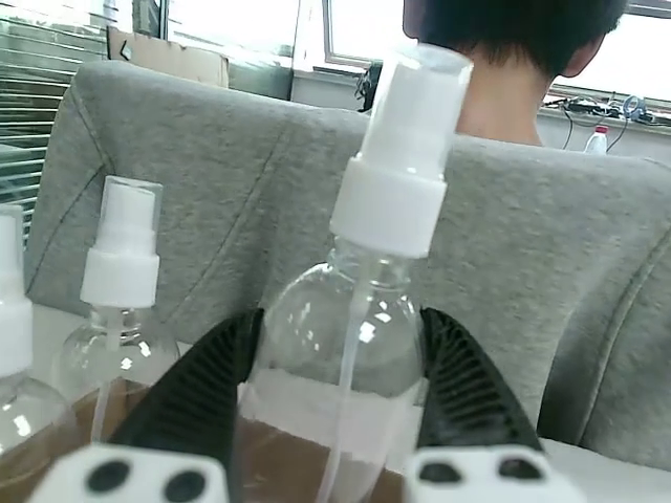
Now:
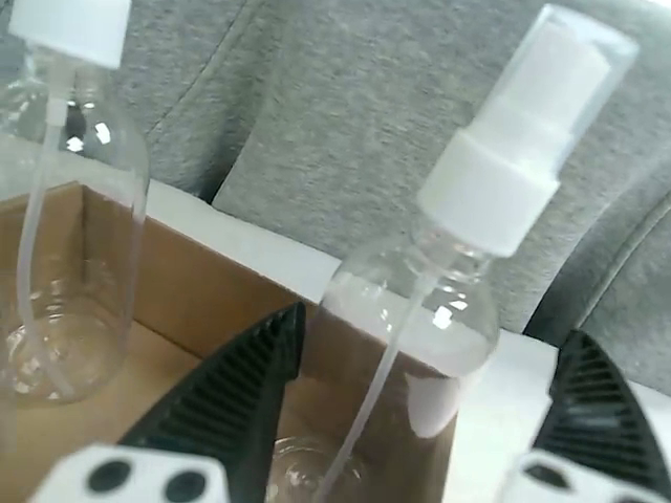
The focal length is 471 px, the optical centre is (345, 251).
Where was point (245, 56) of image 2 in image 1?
[252, 236]
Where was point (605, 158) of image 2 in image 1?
[554, 277]
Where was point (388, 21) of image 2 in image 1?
hidden
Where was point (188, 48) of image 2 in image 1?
[206, 236]
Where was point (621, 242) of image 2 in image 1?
[597, 338]
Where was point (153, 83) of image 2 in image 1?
[181, 267]
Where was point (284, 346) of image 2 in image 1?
on the gripper
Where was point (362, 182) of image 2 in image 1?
hidden
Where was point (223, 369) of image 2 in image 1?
on the gripper
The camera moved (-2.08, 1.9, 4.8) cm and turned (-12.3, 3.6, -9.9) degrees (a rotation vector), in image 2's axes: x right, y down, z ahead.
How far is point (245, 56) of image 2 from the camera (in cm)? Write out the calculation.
In image 1: (252, 236)
Lens distortion: small
Without the rotation = (252, 236) rotated by (12.3, -3.6, 9.9) degrees = (230, 112)
Disparity in y = 112 − 56 = 56 px
Pixels from centre = 112 − 251 = -139 px
Depth = (focal length × move down − pixels from centre × move ahead) ÷ disparity = (471 × 1.9 − (-139) × 4.8) ÷ 56 = (894.9 − (-667.2)) ÷ 56 = 1562.1 ÷ 56 = 27.9 cm
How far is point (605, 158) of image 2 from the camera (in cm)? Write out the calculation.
In image 1: (554, 277)
Lens distortion: small
Without the rotation = (554, 277) rotated by (12.3, -3.6, 9.9) degrees = (521, 209)
Disparity in x = 521 − 605 = -84 px
Pixels from centre = 521 − 345 = 176 px
Depth = (focal length × move right − pixels from centre × move ahead) ÷ disparity = (471 × (-2.08) − 176 × 4.8) ÷ (-84) = (-979.68 − 844.8) ÷ (-84) = -1824.48 ÷ (-84) = 21.7 cm
